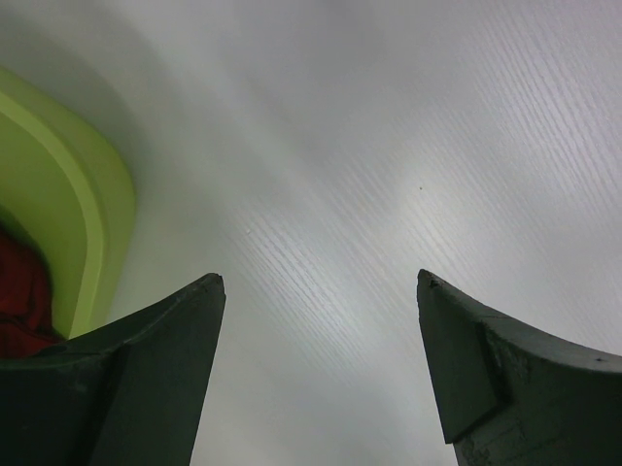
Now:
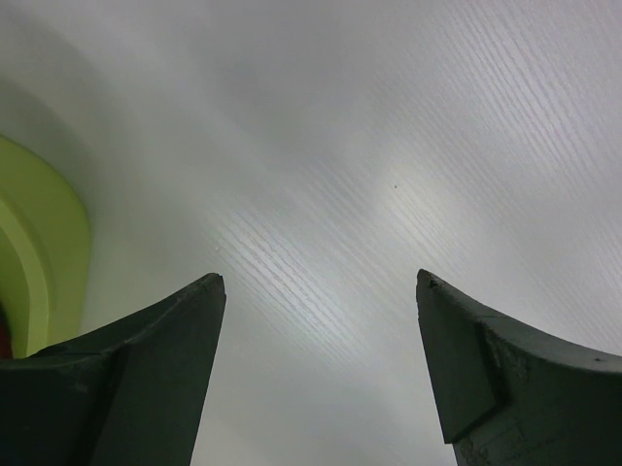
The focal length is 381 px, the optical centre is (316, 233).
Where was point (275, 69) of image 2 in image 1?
[320, 70]
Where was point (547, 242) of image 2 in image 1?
[562, 254]
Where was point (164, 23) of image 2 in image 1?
[224, 21]
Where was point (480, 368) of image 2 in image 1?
on the gripper
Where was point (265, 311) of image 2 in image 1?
[287, 295]
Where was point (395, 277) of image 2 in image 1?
[412, 274]
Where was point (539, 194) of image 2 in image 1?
[558, 208]
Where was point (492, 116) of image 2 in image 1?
[518, 129]
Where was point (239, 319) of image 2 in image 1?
[261, 301]
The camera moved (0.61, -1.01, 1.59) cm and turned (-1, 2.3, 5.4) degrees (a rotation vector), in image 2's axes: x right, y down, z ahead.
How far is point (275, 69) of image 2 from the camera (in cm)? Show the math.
Same point in image 1: (320, 70)
Lens distortion: small
Corrected for the turn = (320, 70) rotated by (1, -2.3, -5.4) degrees = (289, 63)
Parallax in x = 289 - 275 = 14 px
Pixels from centre = 289 - 316 = -27 px
Depth = (focal length * move right - pixels from centre * move ahead) / parallax = (381 * 0.61 - (-27) * 1.59) / 14 = (232.41 - (-42.93)) / 14 = 275.34 / 14 = 19.7 cm
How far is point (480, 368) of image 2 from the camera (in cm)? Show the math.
Same point in image 1: it moves with the camera, so can't triangulate
Estimated depth ≈ 8.7 cm
